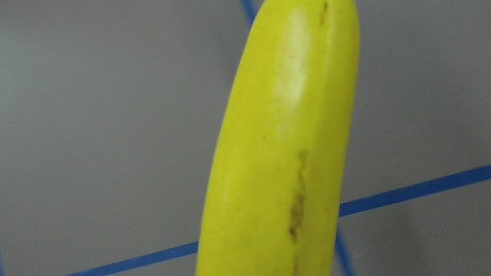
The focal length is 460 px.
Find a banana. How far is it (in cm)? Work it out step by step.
Pixel: (274, 190)
Opposite edges: (219, 133), (345, 150)
Size in pixels = sqrt((345 - 219)^2 + (150 - 133)^2) = 127 px
Physical size ≈ 3.8 cm
Depth = focal length * physical size / size in pixels = 460 * 3.8 / 127 = 13.8 cm
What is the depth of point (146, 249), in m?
0.454
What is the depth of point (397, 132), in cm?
35.8
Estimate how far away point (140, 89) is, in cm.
46.8
